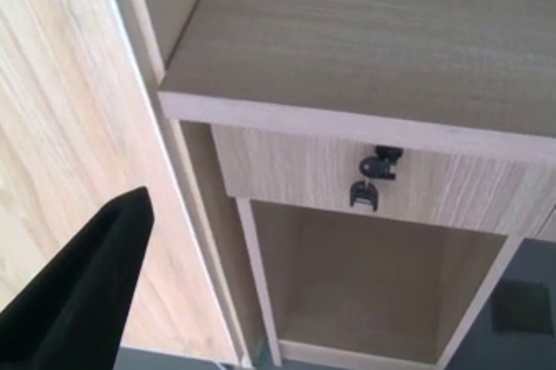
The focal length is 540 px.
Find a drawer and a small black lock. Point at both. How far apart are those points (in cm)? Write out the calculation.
Drawer: pixel (453, 191), depth ≈ 42.4 cm
Small black lock: pixel (362, 191), depth ≈ 41.4 cm
Offset in the image plane ≈ 7.2 cm
Depth offset = 42.4 − 41.4 = 1.0 cm
Distance = √(offset in the image plane² + depth offset²) = √(7.2² + 1.0²) = 7.3 cm
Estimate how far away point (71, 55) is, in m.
0.363
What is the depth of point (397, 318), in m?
0.848
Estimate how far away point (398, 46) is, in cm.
39.4
